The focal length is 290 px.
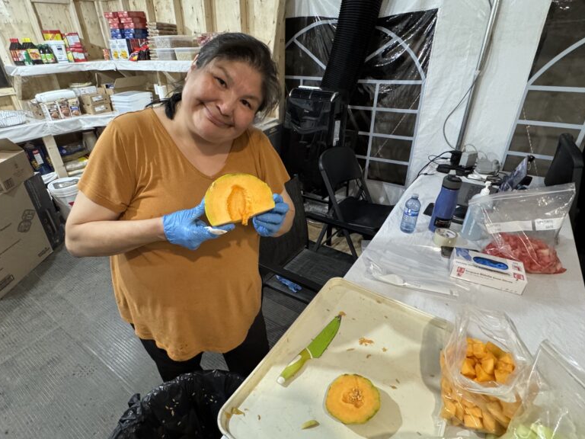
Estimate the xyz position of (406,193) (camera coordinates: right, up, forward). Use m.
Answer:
(0.76, 0.17, 2.04)

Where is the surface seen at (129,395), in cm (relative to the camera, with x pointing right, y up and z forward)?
(-89, -95, 152)

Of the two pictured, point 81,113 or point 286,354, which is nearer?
point 286,354

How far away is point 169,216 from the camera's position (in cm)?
75

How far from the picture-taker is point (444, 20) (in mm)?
2230

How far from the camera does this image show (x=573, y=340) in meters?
0.95

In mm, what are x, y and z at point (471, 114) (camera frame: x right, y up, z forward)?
(1404, 833, 2431)

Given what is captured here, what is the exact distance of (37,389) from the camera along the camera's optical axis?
1.51 metres

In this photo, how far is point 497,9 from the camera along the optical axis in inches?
81.1

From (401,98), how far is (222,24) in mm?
1838

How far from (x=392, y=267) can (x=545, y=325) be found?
488 millimetres

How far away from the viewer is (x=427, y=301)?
41.9 inches

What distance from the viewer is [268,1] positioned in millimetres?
2577

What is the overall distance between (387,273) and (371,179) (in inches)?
82.0

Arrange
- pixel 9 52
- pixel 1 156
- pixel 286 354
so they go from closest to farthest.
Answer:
pixel 286 354 → pixel 1 156 → pixel 9 52

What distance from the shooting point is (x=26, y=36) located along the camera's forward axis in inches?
107

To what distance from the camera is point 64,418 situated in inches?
55.1

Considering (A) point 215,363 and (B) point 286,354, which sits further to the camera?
(A) point 215,363

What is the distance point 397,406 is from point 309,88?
2.43 m

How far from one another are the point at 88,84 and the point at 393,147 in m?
3.24

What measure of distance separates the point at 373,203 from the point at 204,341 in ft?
6.39

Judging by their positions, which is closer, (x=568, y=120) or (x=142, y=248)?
(x=142, y=248)

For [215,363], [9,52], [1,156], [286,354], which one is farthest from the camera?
[9,52]
